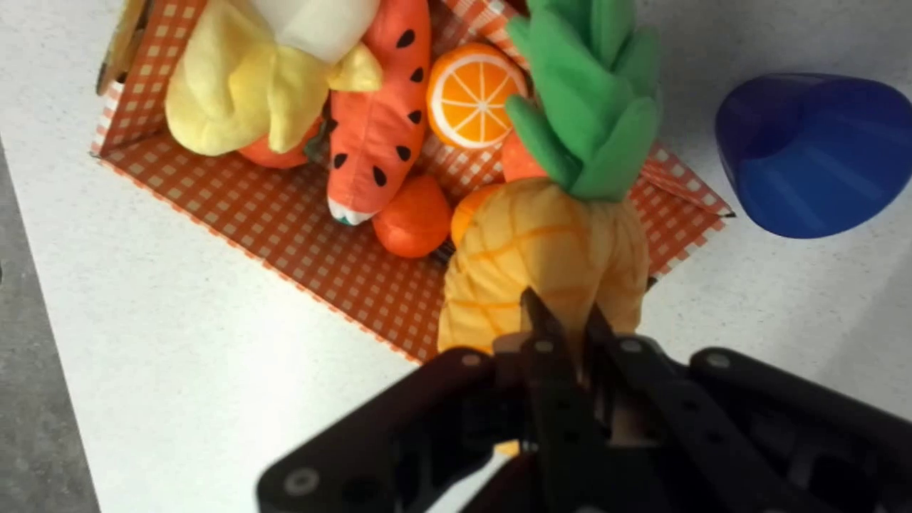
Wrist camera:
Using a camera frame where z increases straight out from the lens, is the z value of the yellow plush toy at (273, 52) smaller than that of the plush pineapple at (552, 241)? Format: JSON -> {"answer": "no"}
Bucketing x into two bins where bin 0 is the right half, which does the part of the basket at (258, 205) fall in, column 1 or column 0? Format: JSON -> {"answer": "column 1"}
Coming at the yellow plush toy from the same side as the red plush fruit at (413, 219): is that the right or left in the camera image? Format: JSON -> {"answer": "right"}
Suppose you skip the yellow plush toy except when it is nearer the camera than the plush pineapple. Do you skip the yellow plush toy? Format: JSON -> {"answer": "yes"}
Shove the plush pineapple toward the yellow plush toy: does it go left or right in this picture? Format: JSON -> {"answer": "left"}
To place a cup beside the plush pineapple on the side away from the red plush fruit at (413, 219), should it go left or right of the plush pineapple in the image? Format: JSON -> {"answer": "right"}
